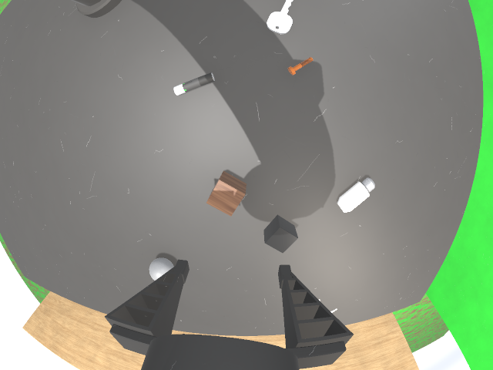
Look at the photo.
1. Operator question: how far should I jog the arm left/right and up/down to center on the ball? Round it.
Left 12 centimeters and down 10 centimeters
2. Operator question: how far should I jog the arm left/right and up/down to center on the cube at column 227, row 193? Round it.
Left 1 centimeter and up 2 centimeters
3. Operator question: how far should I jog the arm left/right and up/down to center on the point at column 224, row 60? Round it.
Left 2 centimeters and up 16 centimeters
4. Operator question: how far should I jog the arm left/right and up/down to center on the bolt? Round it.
Right 6 centimeters and up 15 centimeters
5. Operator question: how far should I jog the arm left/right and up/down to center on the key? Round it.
Right 4 centimeters and up 20 centimeters
